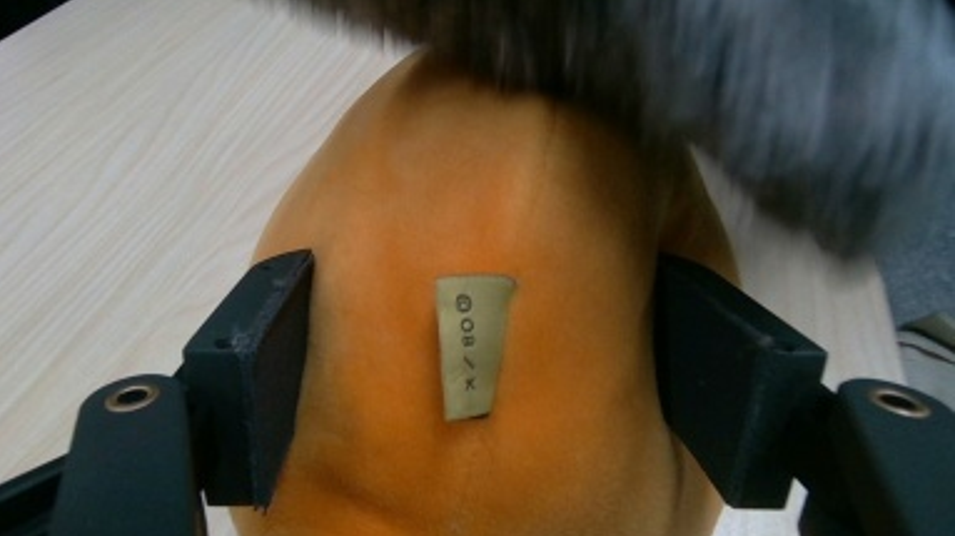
### Looking at this picture, how long is the small label @ (472, 347)? In centimetres, please. Use a full sentence.
Along its longest axis, the small label @ (472, 347) measures 2.0cm.

### depth from camera for the small label @ (472, 347)
In centimetres, please. Use a full sentence.
The distance between the lens and the small label @ (472, 347) is 7.5cm.

